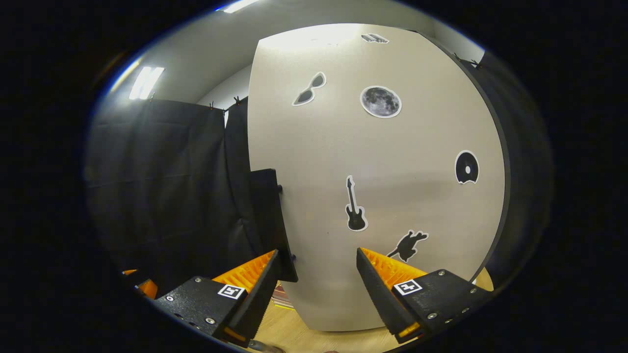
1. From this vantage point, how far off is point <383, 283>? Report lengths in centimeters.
7.8
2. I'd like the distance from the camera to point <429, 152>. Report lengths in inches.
5.6
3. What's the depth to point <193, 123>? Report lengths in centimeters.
76.0
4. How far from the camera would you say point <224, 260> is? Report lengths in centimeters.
73.2
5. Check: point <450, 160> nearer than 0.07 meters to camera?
No.
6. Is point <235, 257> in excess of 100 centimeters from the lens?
No.
